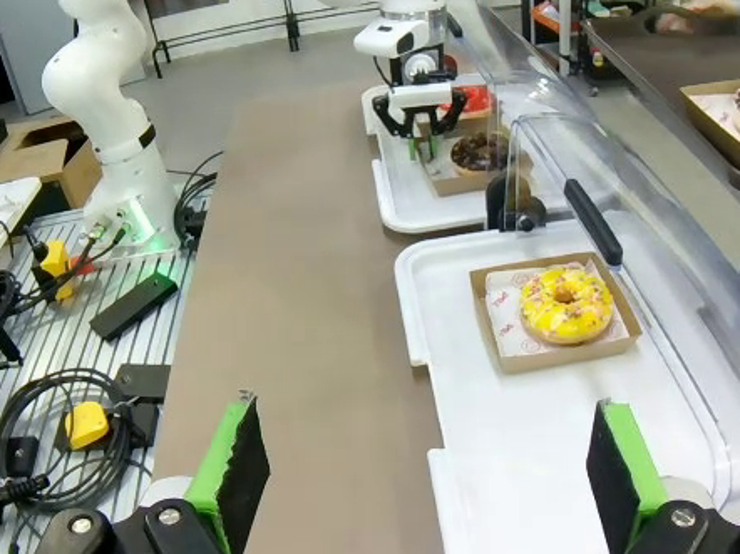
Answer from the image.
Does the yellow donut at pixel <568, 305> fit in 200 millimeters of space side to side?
Yes.

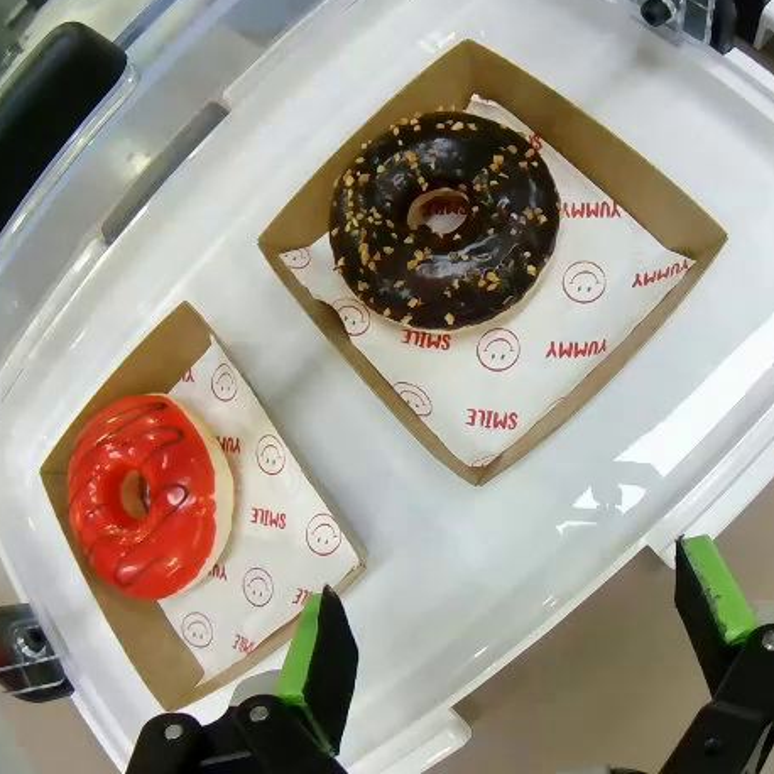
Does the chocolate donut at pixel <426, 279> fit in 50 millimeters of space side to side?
No.

